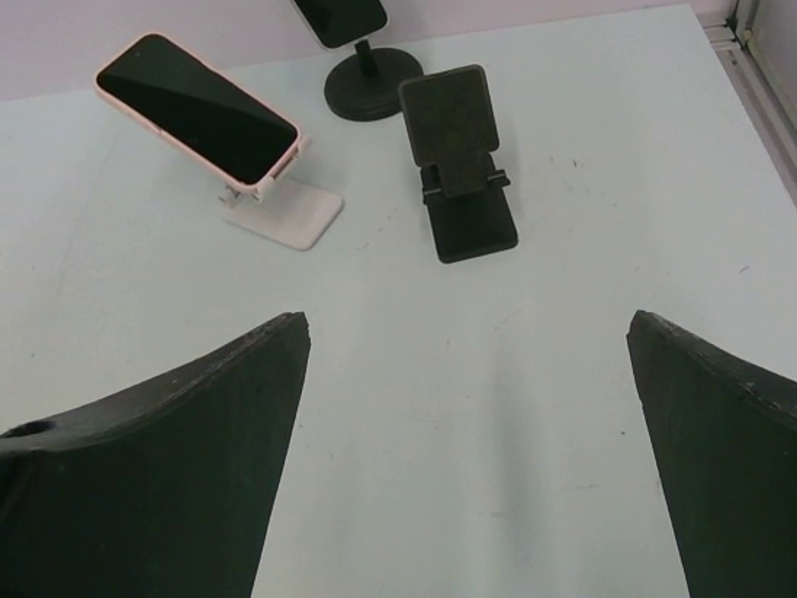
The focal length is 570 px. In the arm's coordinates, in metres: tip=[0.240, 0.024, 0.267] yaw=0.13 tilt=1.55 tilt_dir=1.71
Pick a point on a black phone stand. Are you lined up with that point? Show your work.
Black phone stand: pixel (465, 185)
Going straight down, the gripper lands at: (528, 542)
Gap right in the image ≈ -0.031 m
Gap up in the image ≈ 0.245 m
Image right, in the arm's axes = (cos(yaw), sin(yaw)) = (cos(0.13), sin(0.13)) = (0.992, 0.130)
Image up, in the arm's axes = (-sin(yaw), cos(yaw)) = (-0.130, 0.992)
Move = gap right * image right + gap up * image up = -0.031 * (0.992, 0.130) + 0.245 * (-0.130, 0.992) = (-0.063, 0.239) m
Goal = tip + move = (0.240, 0.024) + (-0.063, 0.239) = (0.177, 0.263) m
Distance to move = sqrt((-0.063)^2 + 0.239^2) = 0.247 m
Lined up (within 0.02 m)? 0.247 >= 0.02, so no
